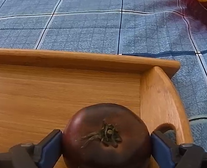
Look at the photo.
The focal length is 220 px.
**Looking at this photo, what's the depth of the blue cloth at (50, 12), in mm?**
Somewhere near 332 mm.

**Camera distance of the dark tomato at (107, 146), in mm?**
I'd say 125 mm.

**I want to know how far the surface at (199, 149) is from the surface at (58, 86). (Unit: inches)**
Straight line: 6.5 in.

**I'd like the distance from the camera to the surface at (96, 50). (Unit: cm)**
27.3 cm, roughly.

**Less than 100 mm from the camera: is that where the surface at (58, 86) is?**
no

